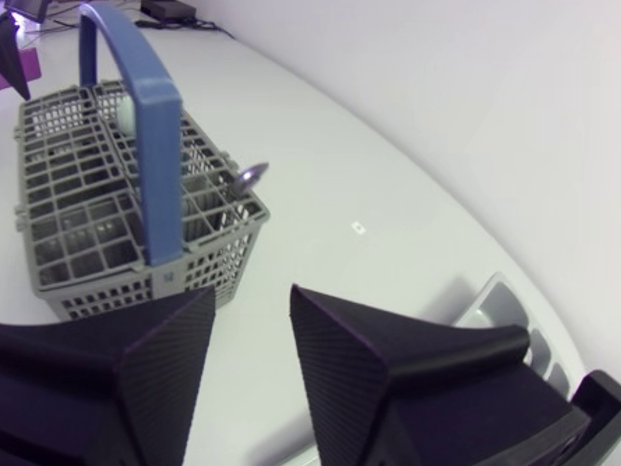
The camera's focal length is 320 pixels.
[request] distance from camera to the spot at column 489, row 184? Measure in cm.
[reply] 51.7 centimeters
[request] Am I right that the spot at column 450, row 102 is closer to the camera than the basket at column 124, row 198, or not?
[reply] no
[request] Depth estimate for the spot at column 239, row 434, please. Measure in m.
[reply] 0.206 meters
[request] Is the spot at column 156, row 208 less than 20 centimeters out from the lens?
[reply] yes
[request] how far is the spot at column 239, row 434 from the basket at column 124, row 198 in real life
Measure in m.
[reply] 0.192 meters
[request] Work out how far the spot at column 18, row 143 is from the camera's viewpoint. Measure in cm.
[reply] 15.5 centimeters
